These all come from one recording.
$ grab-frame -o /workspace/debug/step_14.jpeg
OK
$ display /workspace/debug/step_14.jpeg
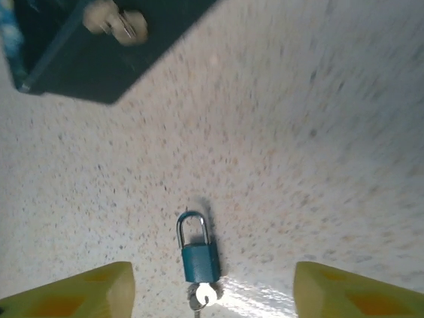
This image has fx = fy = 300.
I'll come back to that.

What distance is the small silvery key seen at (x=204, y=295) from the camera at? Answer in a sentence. The distance between the lens and the small silvery key seen at (x=204, y=295) is 7.8 inches.
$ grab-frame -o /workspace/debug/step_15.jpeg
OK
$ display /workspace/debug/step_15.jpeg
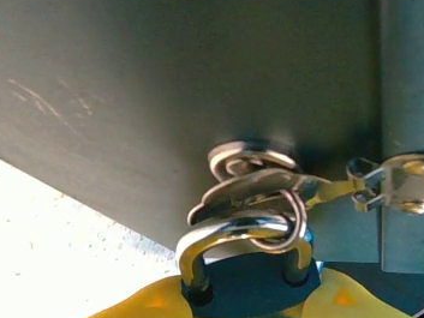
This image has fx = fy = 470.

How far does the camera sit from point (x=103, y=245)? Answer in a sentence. Along the camera's viewing axis, point (x=103, y=245) is 7.9 inches out.
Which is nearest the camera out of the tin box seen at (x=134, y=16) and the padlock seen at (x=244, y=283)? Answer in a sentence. In this photo, of the tin box seen at (x=134, y=16) and the padlock seen at (x=244, y=283), the one closer to the camera is the tin box.
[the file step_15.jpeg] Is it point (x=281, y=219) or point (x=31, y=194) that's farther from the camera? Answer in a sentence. In terms of distance to the camera, between point (x=281, y=219) and point (x=31, y=194) the larger belongs to point (x=31, y=194).
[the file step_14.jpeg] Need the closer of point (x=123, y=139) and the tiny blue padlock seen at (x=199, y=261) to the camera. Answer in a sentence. When point (x=123, y=139) and the tiny blue padlock seen at (x=199, y=261) are compared by distance to the camera, the closer is the tiny blue padlock seen at (x=199, y=261).
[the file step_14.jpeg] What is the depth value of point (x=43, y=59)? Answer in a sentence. The z-distance from the camera to point (x=43, y=59) is 7.1 inches.
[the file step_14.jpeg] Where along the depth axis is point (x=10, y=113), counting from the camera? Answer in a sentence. As far as I can tell, point (x=10, y=113) is 14.5 inches from the camera.
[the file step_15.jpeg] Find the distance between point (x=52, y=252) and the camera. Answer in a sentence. In camera coordinates, point (x=52, y=252) has a depth of 6.9 inches.
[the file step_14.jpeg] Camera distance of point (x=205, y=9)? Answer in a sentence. The camera depth at point (x=205, y=9) is 7.9 inches.
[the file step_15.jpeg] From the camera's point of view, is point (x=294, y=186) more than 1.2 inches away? Yes.
